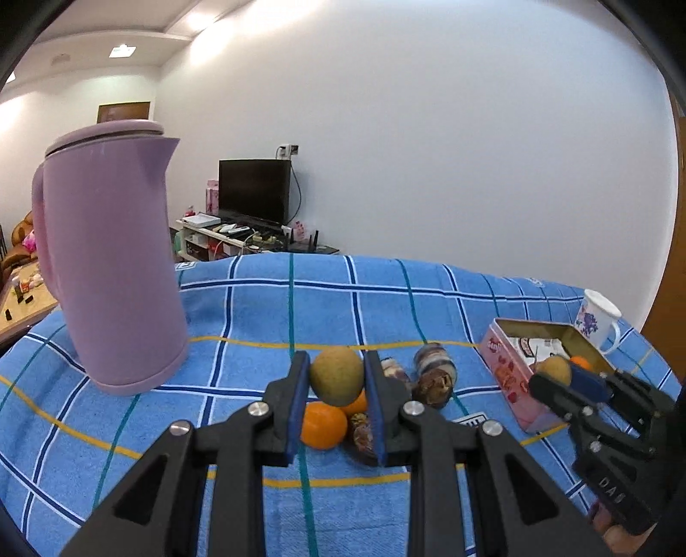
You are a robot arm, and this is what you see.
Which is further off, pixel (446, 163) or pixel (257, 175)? pixel (257, 175)
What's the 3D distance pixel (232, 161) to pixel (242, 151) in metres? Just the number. 0.19
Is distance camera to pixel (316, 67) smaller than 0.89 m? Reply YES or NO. NO
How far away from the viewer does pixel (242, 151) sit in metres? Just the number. 1.85
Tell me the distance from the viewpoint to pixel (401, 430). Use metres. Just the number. 0.07
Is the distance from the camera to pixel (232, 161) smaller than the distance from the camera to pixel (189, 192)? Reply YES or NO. YES
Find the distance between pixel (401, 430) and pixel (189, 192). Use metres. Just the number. 3.12
